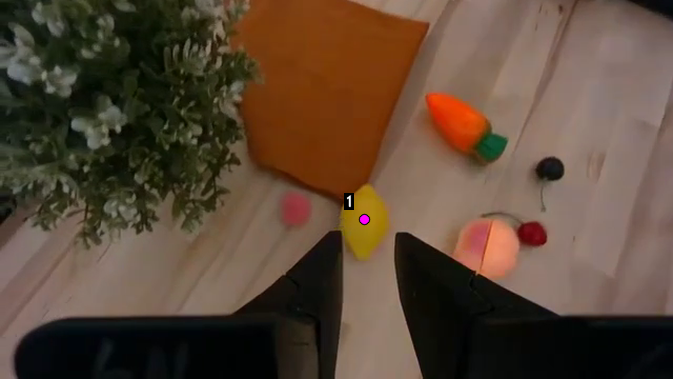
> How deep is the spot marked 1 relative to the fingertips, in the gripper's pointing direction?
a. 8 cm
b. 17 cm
b
